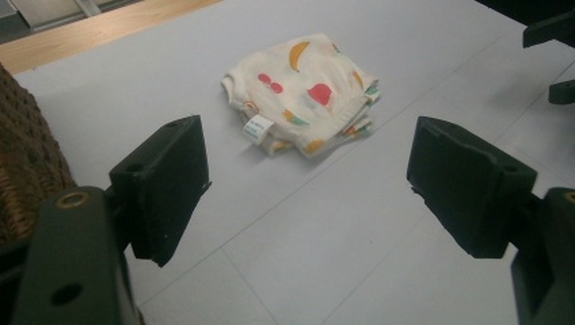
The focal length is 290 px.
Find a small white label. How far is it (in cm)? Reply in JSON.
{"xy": [258, 125], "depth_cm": 26.6}
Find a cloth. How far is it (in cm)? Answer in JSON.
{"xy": [299, 84], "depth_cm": 32.8}
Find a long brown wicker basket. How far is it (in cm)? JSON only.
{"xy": [34, 171], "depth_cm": 18.8}
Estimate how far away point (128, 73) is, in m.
0.33
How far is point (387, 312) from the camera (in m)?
0.22
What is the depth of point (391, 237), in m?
0.25
